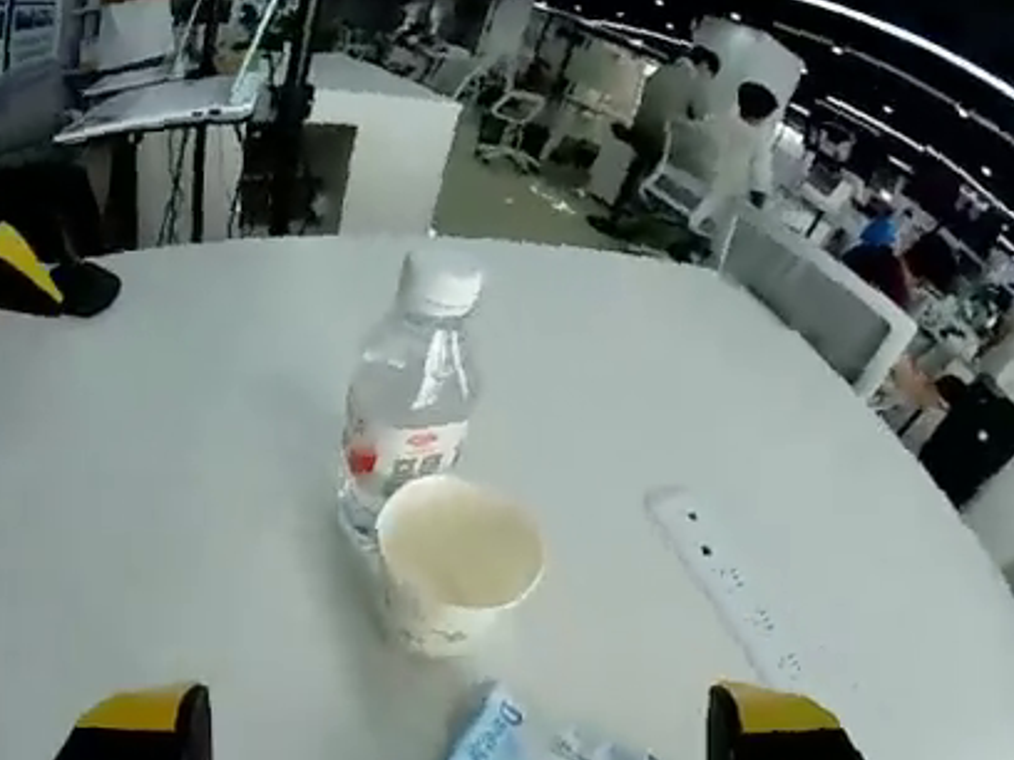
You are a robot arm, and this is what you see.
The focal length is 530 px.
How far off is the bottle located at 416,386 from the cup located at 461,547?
around 3.0 inches

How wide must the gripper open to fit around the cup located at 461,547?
around 2.8 inches

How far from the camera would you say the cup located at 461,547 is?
around 9.6 inches

